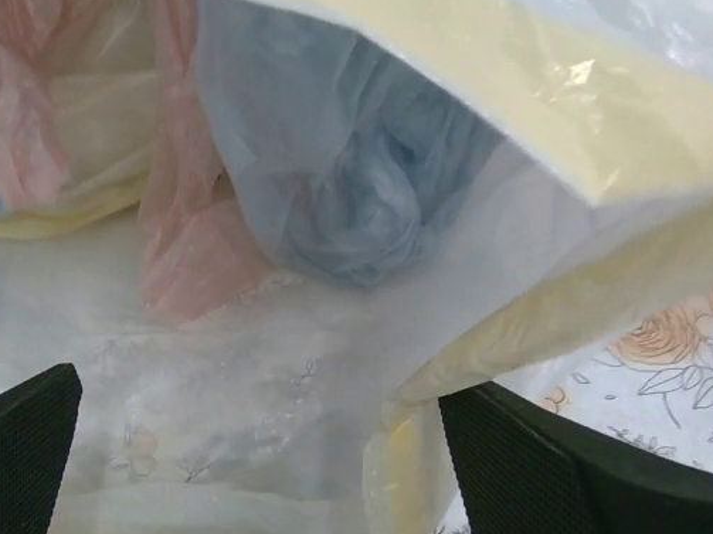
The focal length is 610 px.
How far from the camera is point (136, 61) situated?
0.721 feet

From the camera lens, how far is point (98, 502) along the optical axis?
195 millimetres

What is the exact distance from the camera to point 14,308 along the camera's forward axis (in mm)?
243

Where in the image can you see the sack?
[571, 118]

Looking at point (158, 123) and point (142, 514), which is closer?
point (142, 514)

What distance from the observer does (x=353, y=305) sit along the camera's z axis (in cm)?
24.4

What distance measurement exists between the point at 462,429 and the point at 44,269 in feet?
0.664

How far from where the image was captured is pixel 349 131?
18.3 cm

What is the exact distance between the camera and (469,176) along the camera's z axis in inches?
9.46

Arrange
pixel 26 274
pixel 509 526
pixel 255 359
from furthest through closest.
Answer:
pixel 26 274, pixel 255 359, pixel 509 526

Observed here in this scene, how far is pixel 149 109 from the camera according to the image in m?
0.230

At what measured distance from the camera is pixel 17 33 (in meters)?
0.184

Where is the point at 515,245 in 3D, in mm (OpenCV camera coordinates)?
(61, -8, 253)

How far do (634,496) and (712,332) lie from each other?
18.8 centimetres

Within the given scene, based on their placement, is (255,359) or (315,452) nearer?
(315,452)

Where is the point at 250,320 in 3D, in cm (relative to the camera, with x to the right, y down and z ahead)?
(-4.3, 2.2, 24.0)

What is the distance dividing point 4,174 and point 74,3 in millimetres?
65

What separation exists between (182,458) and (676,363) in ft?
0.588
